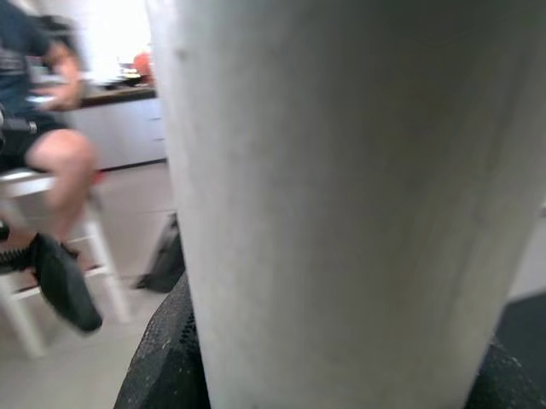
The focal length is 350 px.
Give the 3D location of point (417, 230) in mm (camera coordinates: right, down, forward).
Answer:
(20, 4, 48)

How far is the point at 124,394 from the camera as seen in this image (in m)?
0.057

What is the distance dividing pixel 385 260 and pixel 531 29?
0.109ft

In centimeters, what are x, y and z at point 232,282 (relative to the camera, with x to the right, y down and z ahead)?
(-0.6, 1.3, 5.7)

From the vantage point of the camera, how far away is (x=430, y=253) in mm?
50

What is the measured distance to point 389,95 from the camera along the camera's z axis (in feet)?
0.136

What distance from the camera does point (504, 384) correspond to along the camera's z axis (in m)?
0.062

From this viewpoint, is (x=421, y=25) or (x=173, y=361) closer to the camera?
(x=421, y=25)

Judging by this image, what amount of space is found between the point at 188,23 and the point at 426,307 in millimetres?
54

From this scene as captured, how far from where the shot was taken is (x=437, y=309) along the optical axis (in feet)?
0.180

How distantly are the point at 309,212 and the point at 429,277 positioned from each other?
2.1 cm

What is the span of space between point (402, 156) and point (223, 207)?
26mm

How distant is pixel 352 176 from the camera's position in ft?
0.149

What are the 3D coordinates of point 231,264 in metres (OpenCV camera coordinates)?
(-0.006, 0.010, 0.056)

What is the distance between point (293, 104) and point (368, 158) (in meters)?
0.012

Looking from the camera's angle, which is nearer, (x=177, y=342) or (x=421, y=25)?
(x=421, y=25)

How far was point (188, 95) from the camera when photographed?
0.163ft

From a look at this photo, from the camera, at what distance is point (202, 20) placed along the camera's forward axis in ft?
0.145

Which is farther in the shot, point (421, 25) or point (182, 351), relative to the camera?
point (182, 351)

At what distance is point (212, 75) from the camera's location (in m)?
0.046

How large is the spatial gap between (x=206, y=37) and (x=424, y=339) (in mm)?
56
